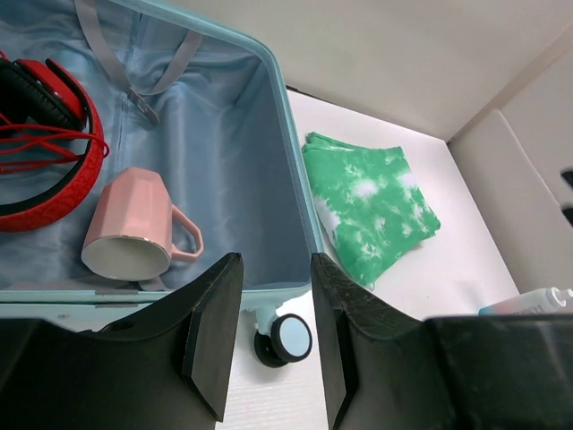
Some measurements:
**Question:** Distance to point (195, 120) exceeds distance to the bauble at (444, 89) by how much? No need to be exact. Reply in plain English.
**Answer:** The camera can't see the bauble from here.

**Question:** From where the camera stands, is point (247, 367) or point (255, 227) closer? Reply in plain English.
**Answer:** The nearer to the camera, of point (247, 367) and point (255, 227), is point (247, 367).

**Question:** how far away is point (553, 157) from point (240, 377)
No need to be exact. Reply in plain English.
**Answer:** Measured point to point, point (240, 377) and point (553, 157) are 0.84 meters apart.

